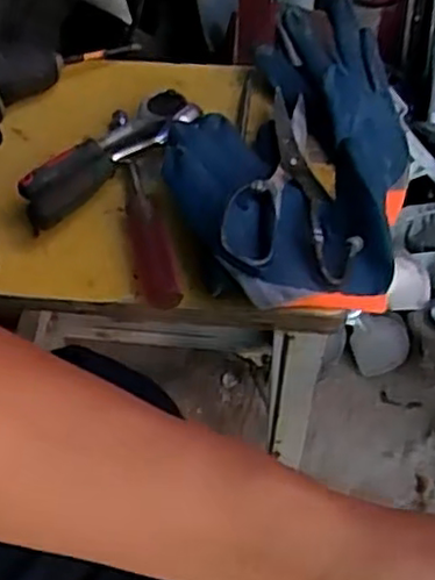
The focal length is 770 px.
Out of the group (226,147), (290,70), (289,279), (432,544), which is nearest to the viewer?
(432,544)

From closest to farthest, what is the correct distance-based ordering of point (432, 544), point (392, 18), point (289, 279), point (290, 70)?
point (432, 544), point (289, 279), point (290, 70), point (392, 18)

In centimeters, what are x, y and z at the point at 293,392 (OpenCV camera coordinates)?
(5.6, 7.6, 57.4)

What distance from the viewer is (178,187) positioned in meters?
0.478

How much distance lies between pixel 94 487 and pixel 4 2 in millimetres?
1133

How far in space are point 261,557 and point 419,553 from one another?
0.176ft

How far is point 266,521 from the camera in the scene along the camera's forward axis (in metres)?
0.269

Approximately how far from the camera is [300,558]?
26.6cm

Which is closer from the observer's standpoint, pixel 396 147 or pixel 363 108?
pixel 363 108

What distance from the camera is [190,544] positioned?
278 mm

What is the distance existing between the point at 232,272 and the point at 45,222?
129 mm

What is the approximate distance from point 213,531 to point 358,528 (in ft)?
0.166

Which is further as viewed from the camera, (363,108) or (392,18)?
(392,18)

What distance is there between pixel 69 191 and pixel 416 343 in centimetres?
55.9

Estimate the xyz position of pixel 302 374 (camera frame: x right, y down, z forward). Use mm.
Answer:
(61, 61, 558)

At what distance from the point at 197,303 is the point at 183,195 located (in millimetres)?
66

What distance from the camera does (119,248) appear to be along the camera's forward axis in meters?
0.507

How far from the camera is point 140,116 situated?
54.9 centimetres

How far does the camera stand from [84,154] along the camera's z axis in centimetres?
51.1

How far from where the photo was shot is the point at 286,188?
19.54 inches

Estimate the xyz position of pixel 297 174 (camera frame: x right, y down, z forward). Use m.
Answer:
(0.051, -0.075, 0.514)

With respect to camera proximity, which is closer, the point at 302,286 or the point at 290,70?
the point at 302,286

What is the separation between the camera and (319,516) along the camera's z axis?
26.8cm
